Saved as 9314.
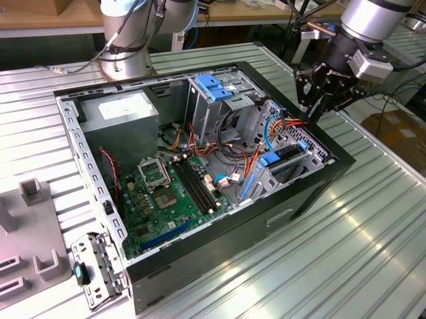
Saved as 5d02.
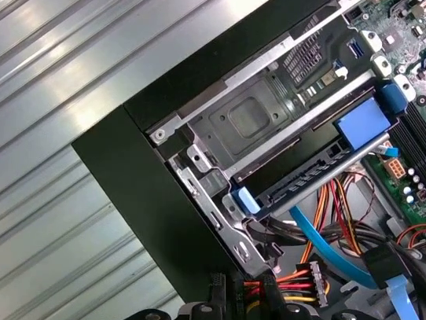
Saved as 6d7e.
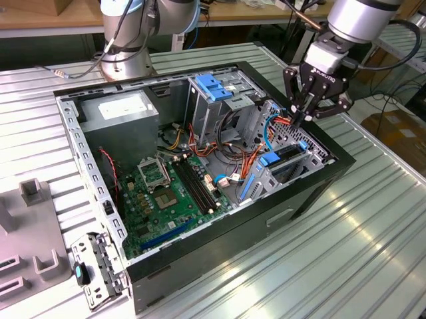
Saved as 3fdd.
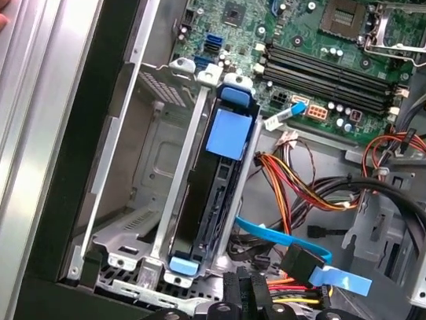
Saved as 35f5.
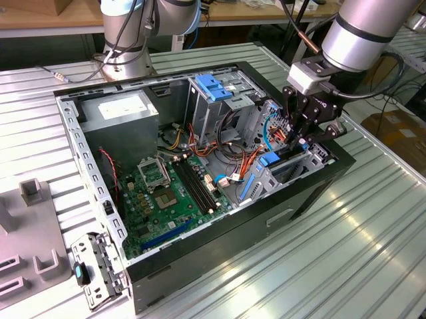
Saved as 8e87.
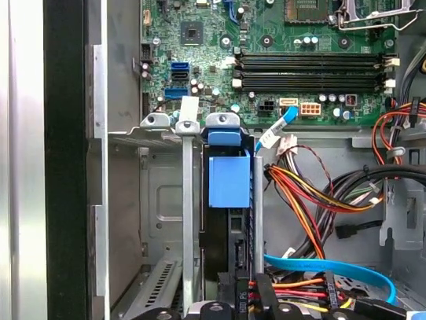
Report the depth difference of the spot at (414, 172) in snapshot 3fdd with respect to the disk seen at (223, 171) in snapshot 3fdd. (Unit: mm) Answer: 72
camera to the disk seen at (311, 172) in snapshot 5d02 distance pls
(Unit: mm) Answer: 185
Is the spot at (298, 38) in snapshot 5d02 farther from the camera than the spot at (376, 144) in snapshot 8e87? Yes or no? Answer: No
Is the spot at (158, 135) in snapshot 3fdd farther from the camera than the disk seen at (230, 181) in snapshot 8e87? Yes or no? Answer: Yes
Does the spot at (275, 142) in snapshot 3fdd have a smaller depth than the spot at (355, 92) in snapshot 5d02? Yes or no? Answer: No
